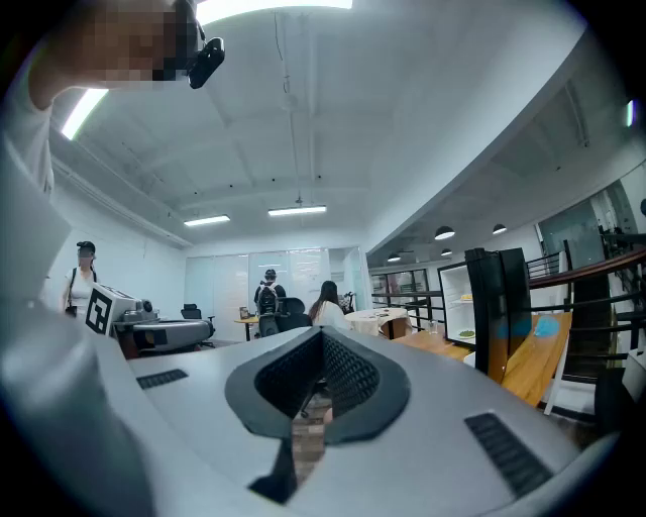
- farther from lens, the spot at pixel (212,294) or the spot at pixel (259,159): the spot at pixel (212,294)
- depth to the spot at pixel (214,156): 227 centimetres
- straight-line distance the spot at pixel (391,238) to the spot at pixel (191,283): 533 centimetres
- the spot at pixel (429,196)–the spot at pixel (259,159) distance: 297 centimetres
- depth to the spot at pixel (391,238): 301 centimetres
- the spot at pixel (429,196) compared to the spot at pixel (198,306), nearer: the spot at pixel (429,196)
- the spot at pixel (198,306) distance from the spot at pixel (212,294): 58 centimetres
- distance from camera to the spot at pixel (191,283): 350 centimetres
